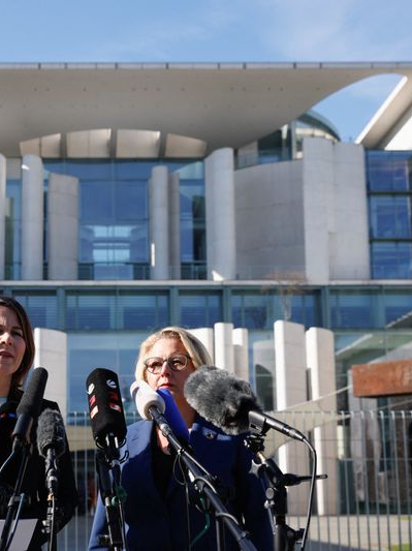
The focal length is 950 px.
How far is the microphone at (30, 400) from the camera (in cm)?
303.6
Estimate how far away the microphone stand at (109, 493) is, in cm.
297.3
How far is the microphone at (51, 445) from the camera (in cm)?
300.6
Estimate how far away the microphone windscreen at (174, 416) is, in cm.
367.4
